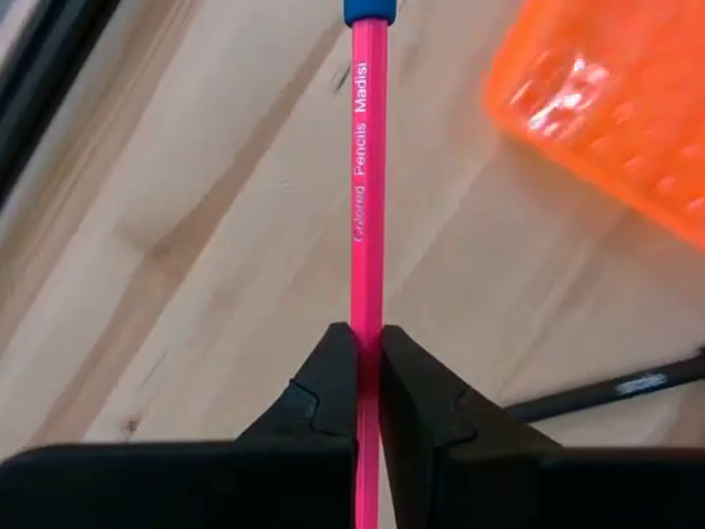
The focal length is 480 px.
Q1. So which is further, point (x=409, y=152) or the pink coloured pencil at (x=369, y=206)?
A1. point (x=409, y=152)

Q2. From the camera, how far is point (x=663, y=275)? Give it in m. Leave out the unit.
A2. 0.219

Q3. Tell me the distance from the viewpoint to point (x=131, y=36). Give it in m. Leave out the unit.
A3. 0.219

